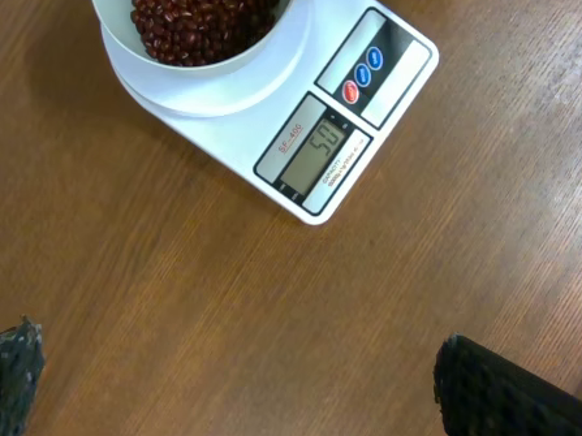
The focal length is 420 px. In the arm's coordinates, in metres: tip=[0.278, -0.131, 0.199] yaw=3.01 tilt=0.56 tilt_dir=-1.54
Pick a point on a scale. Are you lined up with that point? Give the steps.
Scale: at (292, 119)
Spot straight below the gripper: (274, 280)
Error right in the image ≈ 0.012 m
Error up in the image ≈ 0.112 m
Image right, in the arm's axes = (cos(yaw), sin(yaw)) = (cos(3.01), sin(3.01)) = (-0.991, 0.131)
Image up, in the arm's axes = (-sin(yaw), cos(yaw)) = (-0.131, -0.991)
Move = error right × image right + error up × image up = 0.012 × (-0.991, 0.131) + 0.112 × (-0.131, -0.991) = (-0.027, -0.109) m
Target = tip + move = (0.278, -0.131) + (-0.027, -0.109) = (0.251, -0.240) m
Length of the move = √((-0.027)² + (-0.109)²) = 0.112 m
Lined up (within 0.02 m)? 0.112 ≥ 0.02, so no
